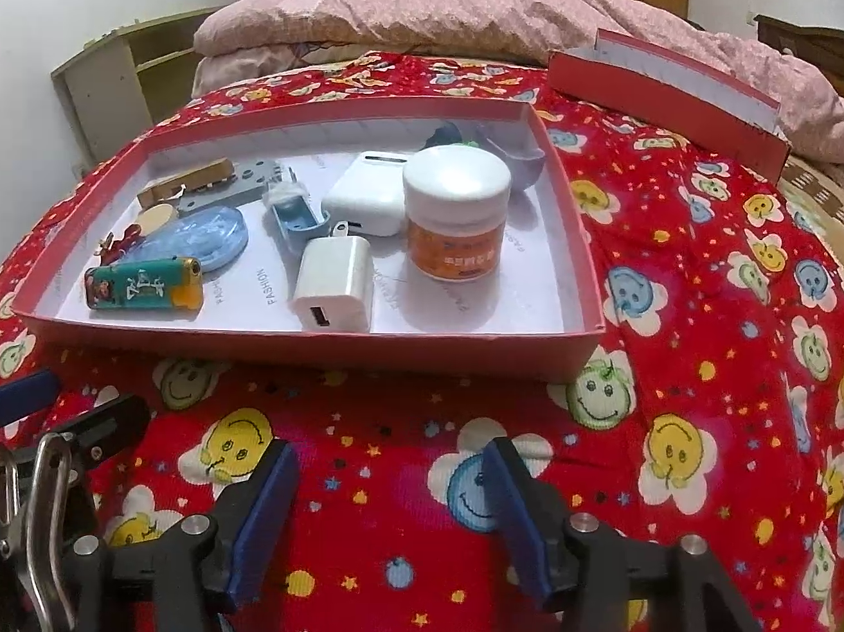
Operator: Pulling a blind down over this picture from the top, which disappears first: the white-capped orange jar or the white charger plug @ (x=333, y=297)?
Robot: the white-capped orange jar
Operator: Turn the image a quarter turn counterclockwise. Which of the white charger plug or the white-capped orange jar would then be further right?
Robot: the white charger plug
